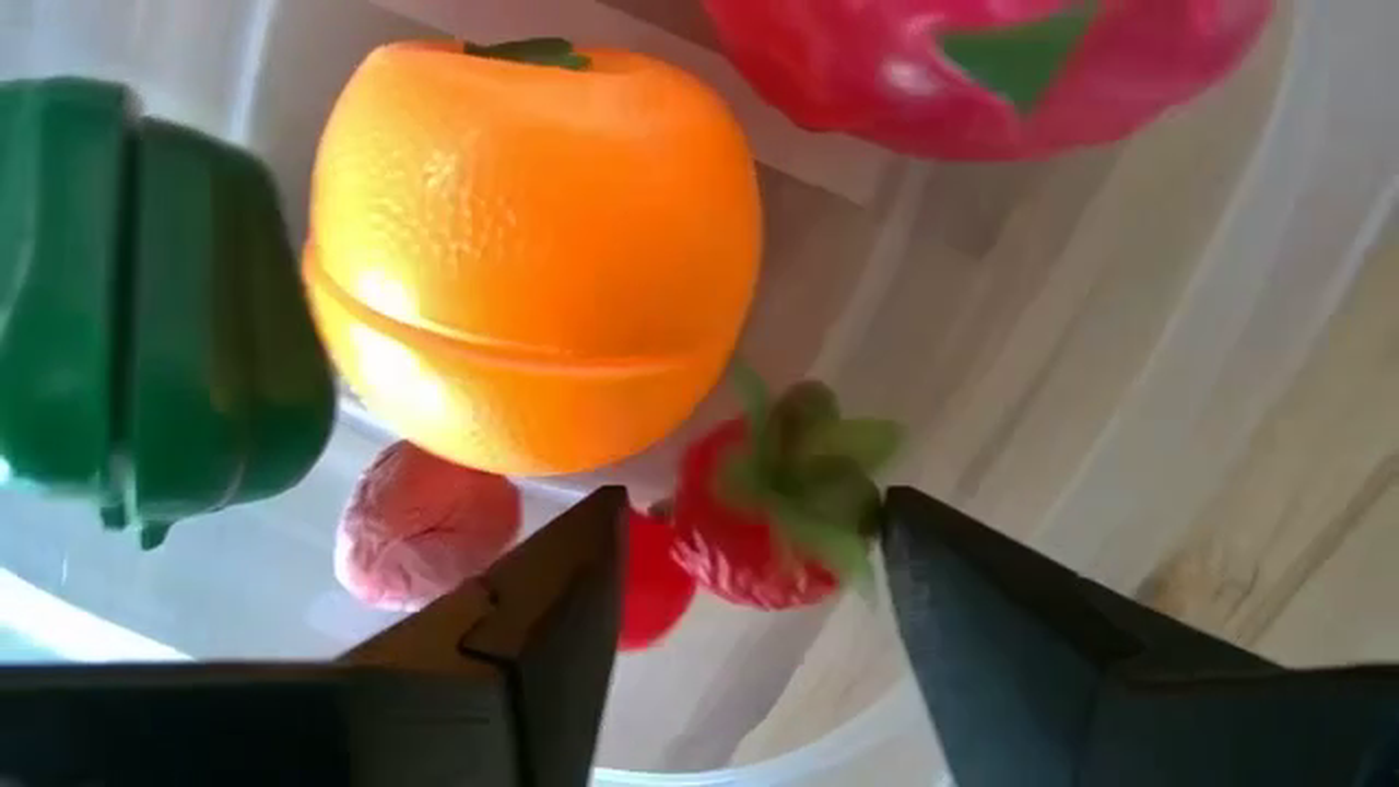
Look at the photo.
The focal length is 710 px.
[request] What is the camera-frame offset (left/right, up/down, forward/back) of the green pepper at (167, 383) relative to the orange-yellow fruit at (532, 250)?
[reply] 4.1 centimetres left, 1.3 centimetres down, 0.6 centimetres forward
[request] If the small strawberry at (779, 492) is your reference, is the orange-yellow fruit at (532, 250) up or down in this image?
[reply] Up
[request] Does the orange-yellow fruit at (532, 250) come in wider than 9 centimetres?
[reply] No
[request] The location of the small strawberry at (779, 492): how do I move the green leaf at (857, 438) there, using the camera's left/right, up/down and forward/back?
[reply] 1.4 centimetres left, 0.8 centimetres down, 1.0 centimetres back
